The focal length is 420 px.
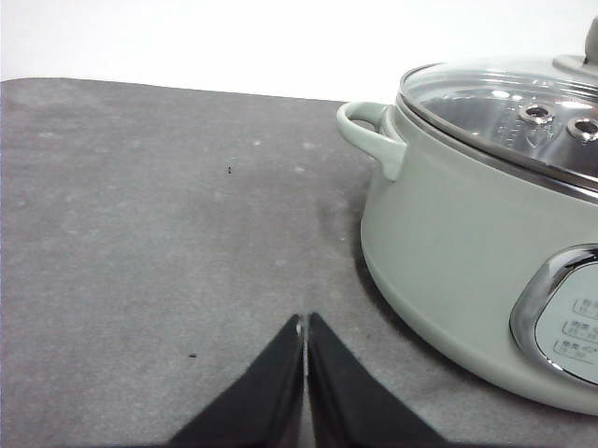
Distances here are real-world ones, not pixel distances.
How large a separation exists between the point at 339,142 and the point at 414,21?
0.889 feet

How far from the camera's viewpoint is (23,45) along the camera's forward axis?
625 mm

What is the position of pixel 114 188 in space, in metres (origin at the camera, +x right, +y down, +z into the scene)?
(-0.186, -0.033, 0.404)

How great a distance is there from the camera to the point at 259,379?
0.246 feet

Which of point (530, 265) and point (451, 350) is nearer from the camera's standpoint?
point (530, 265)

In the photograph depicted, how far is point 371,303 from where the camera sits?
0.31m

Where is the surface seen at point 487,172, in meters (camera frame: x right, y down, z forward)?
(0.081, -0.024, 0.196)

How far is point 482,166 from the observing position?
0.647 feet

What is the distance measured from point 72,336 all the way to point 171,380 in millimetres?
71

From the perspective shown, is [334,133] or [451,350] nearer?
[451,350]

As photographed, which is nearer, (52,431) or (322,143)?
(52,431)

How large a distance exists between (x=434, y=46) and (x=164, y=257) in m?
0.58

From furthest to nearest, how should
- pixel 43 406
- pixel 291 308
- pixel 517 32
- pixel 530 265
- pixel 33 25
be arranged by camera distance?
pixel 517 32, pixel 33 25, pixel 291 308, pixel 43 406, pixel 530 265

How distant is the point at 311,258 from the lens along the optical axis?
0.35 metres

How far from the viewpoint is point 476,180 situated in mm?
201

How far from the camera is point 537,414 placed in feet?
0.80

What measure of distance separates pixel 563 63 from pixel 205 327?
268mm

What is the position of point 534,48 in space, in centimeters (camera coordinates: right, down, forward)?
(37.8, -29.7, 72.1)

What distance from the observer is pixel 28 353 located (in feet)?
0.80

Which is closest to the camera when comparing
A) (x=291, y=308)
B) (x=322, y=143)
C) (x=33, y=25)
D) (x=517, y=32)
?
(x=291, y=308)

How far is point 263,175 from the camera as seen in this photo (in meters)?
0.46

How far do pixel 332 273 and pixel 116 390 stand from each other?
16.7 cm

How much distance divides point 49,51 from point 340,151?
0.47 meters
